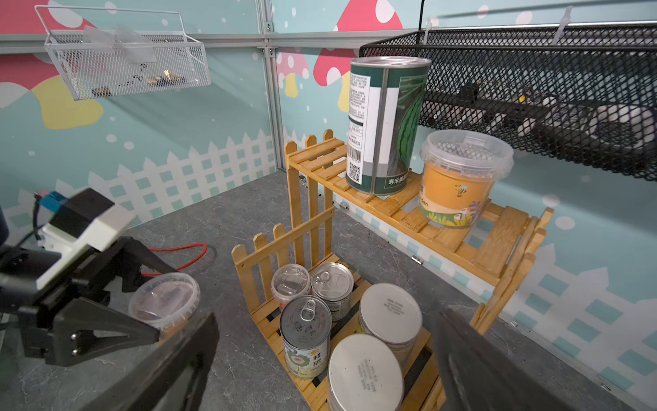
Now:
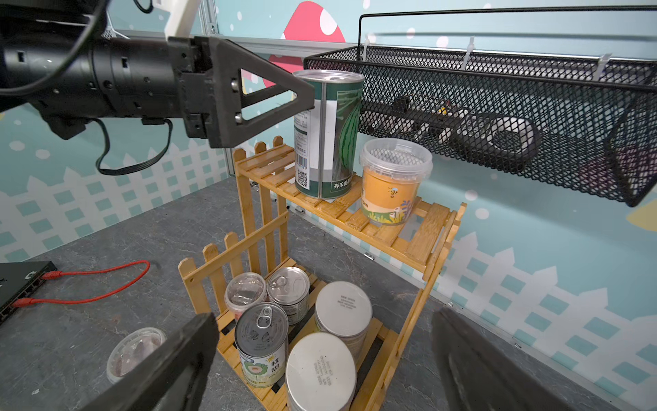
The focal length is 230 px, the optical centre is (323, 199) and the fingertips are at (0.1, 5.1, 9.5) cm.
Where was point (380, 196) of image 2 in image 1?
[444, 195]
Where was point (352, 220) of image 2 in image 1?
[408, 220]
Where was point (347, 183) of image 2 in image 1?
[403, 180]
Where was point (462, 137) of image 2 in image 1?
[552, 129]
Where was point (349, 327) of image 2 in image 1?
[397, 334]
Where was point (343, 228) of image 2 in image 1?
[397, 227]
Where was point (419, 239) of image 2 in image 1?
[490, 247]
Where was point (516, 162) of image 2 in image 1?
[633, 160]
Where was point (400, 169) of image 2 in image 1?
[472, 164]
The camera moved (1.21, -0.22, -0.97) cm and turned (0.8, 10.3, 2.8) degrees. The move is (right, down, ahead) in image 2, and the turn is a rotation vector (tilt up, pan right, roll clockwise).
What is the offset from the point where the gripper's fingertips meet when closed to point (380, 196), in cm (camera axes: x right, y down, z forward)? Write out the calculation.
Match in image 1: (444, 195)
Lens distortion: small
Without the rotation = (444, 195) rotated by (-0.8, -10.3, -2.8) degrees = (395, 194)
Shift in x = 395 − 380 = 15 px
Pixels from centre = 395 − 323 = 72 px
Depth = (focal length × move right − pixels from centre × move ahead) ÷ shift = (230 × 1.21 − 72 × (-0.97)) ÷ 15 = (278.3 − (-69.84)) ÷ 15 = 348.14 ÷ 15 = 23.2 cm
Right of the camera = (x − centre x) × depth ÷ focal length = (380 − 323) × 23.2 ÷ 230 = 5.7 cm
Down from the camera = (y − centre y) × depth ÷ focal length = (196 − 199) × 23.2 ÷ 230 = -0.3 cm
From the fingertips = (right, down, depth) − fingertips = (5.7, -0.3, 23.2) − (0.1, 5.1, 9.5) = (5.6, -5.4, 13.7) cm
Between the fingers? no
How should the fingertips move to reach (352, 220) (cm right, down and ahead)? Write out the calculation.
Match in image 1: (408, 220)
Lens distortion: small
Without the rotation = (408, 220) rotated by (-0.8, -10.3, -2.8) degrees = (365, 219)
Shift in x = 365 − 352 = 13 px
Pixels from centre = 365 − 323 = 42 px
Depth = (focal length × move right − pixels from centre × move ahead) ÷ shift = (230 × 1.21 − 42 × (-0.97)) ÷ 13 = (278.3 − (-40.74)) ÷ 13 = 319.04 ÷ 13 = 24.5 cm
Right of the camera = (x − centre x) × depth ÷ focal length = (352 − 323) × 24.5 ÷ 230 = 3.1 cm
Down from the camera = (y − centre y) × depth ÷ focal length = (220 − 199) × 24.5 ÷ 230 = 2.2 cm
From the fingertips = (right, down, depth) − fingertips = (3.1, 2.2, 24.5) − (0.1, 5.1, 9.5) = (3.0, -2.9, 15.0) cm
Between the fingers? no
